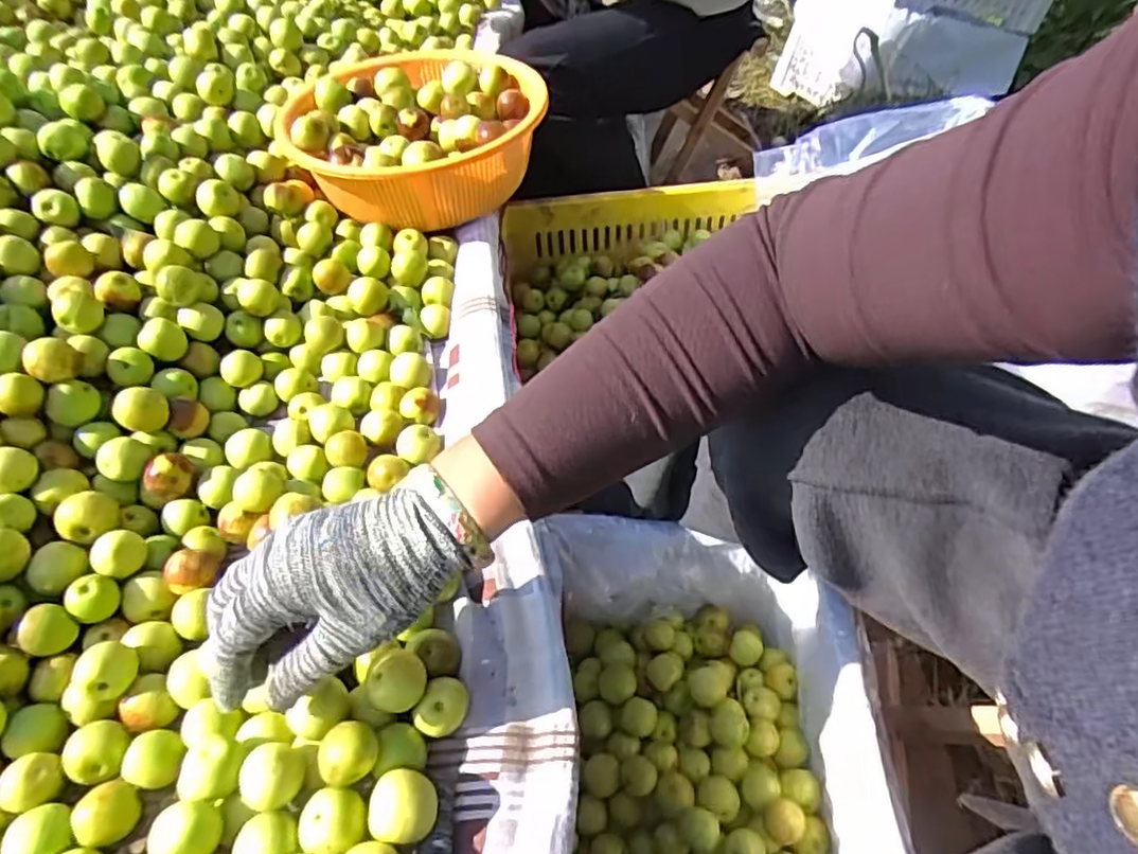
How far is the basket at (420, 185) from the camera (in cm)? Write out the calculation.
Edges: (273, 121), (542, 120)
Real size: about 28.3 cm
Apparent size = sqrt((542 - 273)^2 + (121 - 120)^2) = 269 px
Focal length: about 670 px
Distance from the camera = focal length * real size / apparent size = 670 * 28.3 / 269 = 70.5 cm
